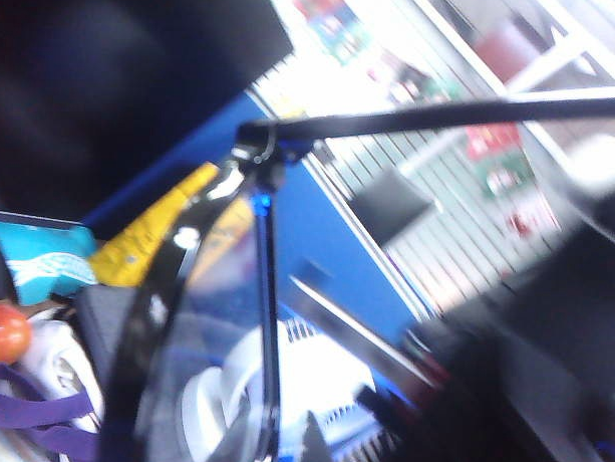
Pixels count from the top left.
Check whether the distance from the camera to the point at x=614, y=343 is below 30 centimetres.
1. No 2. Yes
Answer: 2. Yes
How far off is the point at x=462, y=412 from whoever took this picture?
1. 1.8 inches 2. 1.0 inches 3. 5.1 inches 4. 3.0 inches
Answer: 3. 5.1 inches
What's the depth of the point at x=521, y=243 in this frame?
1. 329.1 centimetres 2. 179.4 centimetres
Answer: 2. 179.4 centimetres
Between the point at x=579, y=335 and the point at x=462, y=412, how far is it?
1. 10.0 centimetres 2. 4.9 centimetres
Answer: 2. 4.9 centimetres
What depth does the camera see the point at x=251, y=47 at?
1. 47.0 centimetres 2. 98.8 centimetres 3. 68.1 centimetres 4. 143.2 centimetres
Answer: 1. 47.0 centimetres
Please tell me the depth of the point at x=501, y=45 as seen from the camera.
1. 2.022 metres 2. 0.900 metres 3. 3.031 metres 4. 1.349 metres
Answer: 1. 2.022 metres
